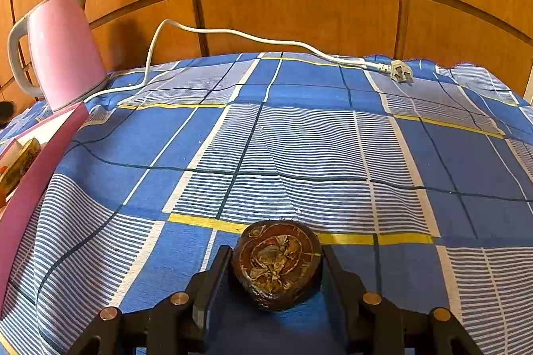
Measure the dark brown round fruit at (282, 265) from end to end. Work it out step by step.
Real size ~ 3.8 cm
Edges: (232, 265), (320, 265)
Size in the image = 320 - 232 = 88 px
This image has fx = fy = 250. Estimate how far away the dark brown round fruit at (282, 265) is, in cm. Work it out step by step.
Depth = focal length * real size / size in the image = 250 * 3.8 / 88 = 10.8 cm
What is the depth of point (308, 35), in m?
0.387
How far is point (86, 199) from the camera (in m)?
0.144
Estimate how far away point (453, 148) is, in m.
0.187
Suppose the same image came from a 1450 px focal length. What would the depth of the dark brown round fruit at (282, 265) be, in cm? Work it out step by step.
Depth = focal length * real size / size in the image = 1450 * 3.8 / 88 = 62.6 cm
